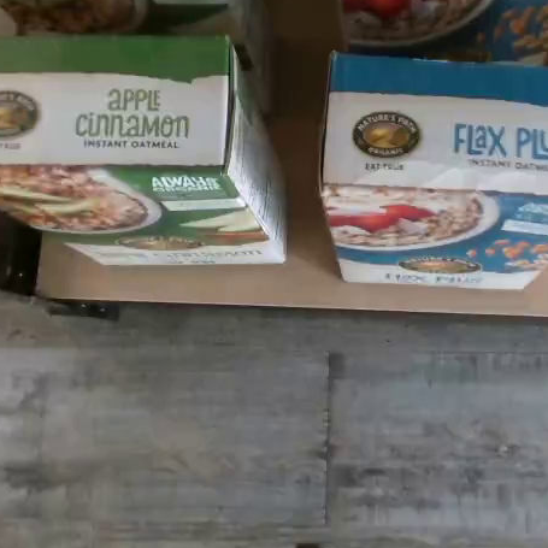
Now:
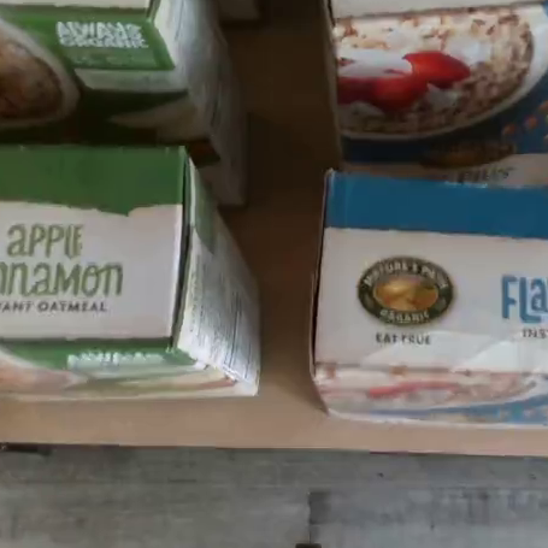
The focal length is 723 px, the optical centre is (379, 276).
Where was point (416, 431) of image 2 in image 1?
[412, 294]
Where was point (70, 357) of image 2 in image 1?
[154, 180]
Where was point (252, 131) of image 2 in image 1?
[278, 50]
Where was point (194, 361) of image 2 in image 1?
[238, 194]
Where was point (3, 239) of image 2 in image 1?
[104, 98]
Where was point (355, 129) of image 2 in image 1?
[359, 35]
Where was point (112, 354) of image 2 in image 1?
[183, 178]
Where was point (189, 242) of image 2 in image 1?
[233, 104]
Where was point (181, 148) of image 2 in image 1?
[226, 36]
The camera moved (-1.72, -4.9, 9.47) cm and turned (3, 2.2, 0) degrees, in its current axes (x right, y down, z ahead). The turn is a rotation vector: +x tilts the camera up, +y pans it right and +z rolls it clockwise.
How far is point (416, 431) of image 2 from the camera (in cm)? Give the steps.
Match in image 1: (412, 294)
Lens distortion: small
With the camera's turn undone = (412, 294) rotated by (-3, -2.2, 0) degrees = (384, 332)
Parallax in y = 332 - 431 = -99 px
Pixels from centre = 332 - 276 = 56 px
Depth = (focal length * move down - pixels from centre * move ahead) / parallax = (723 * (-4.9) - 56 * 9.47) / (-99) = (-3542.7 - 530.32) / (-99) = -4073.02 / (-99) = 41.1 cm
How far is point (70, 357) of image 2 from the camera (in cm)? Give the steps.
Match in image 1: (154, 180)
Lens distortion: small
With the camera's turn undone = (154, 180) rotated by (-3, -2.2, 0) degrees = (125, 217)
Parallax in y = 217 - 357 = -140 px
Pixels from centre = 217 - 276 = -59 px
Depth = (focal length * move down - pixels from centre * move ahead) / parallax = (723 * (-4.9) - (-59) * 9.47) / (-140) = (-3542.7 - (-558.73)) / (-140) = -2983.97 / (-140) = 21.3 cm
